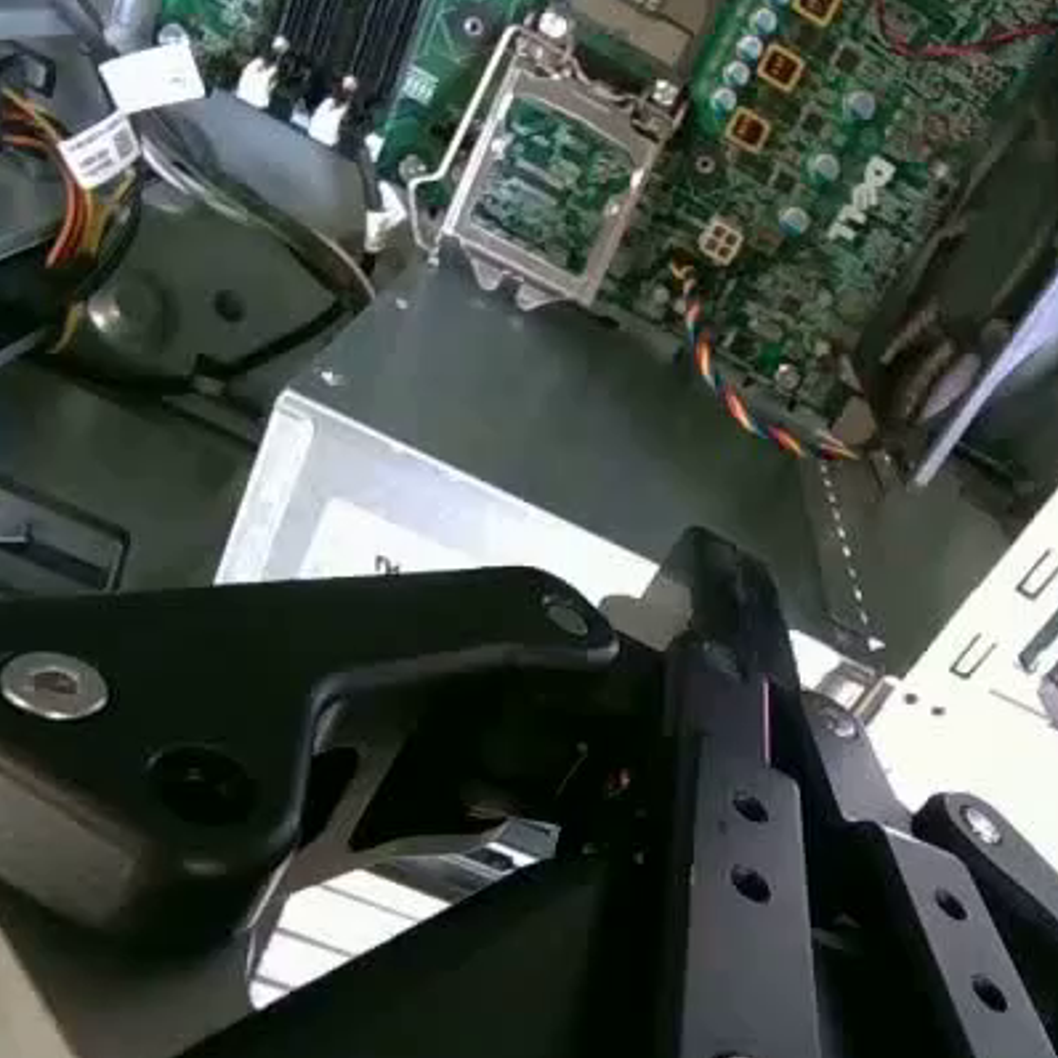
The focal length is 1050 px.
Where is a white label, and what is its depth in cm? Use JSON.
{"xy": [150, 78], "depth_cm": 27.7}
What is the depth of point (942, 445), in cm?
20.6
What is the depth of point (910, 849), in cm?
9.9
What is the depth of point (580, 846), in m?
0.108
